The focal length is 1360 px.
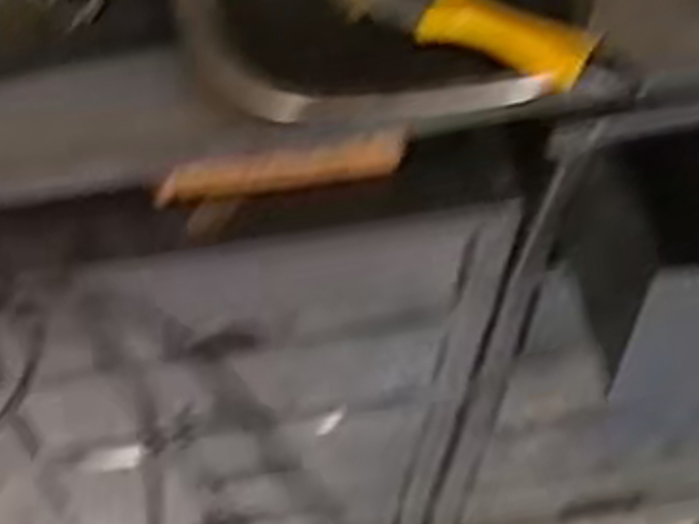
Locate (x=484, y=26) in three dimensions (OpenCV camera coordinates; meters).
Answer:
(0.067, -0.120, 0.695)

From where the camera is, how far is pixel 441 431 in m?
1.159

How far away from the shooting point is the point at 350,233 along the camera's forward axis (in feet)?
2.741

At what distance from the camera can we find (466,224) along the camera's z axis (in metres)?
0.832

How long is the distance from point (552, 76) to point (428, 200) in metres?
0.151

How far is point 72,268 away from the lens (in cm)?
78.3

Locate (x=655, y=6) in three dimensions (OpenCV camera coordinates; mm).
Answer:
(166, -141, 763)

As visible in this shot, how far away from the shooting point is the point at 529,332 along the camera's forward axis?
103.6cm

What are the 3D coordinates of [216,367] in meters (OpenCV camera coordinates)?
(-0.094, 0.074, 0.954)

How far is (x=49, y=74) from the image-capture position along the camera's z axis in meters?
0.721

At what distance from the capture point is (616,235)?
834 mm

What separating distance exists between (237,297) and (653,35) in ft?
0.960

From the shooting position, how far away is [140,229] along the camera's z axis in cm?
78.5

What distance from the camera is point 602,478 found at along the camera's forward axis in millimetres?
1390
